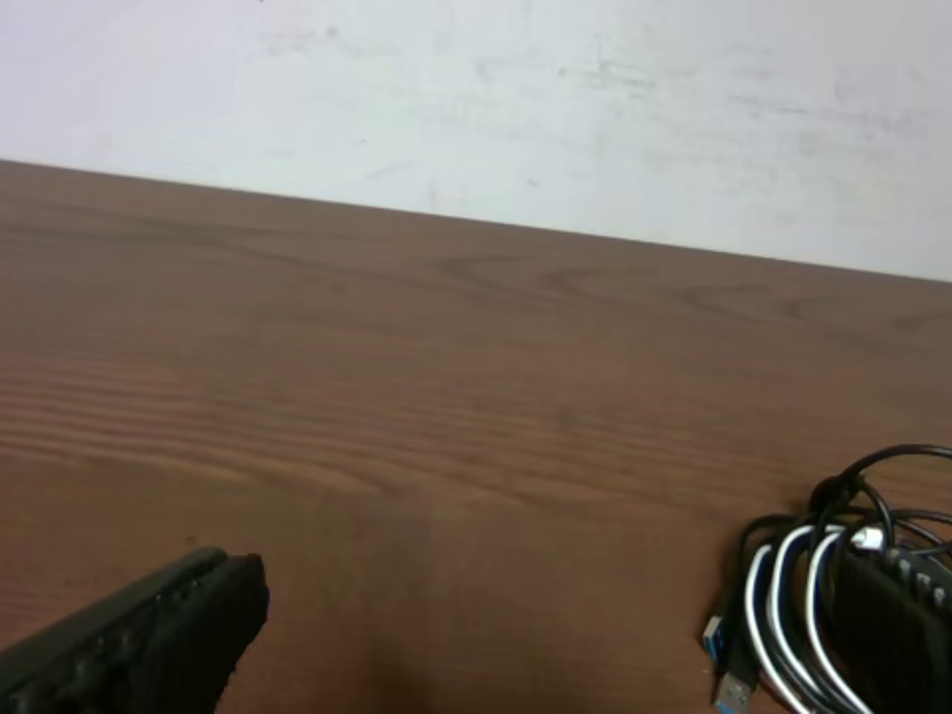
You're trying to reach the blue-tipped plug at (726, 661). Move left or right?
right
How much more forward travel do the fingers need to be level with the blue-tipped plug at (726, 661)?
Approx. 11.4 cm.
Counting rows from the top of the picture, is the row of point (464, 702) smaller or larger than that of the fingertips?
Larger.
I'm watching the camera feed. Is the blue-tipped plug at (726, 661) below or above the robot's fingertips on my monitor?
Below.
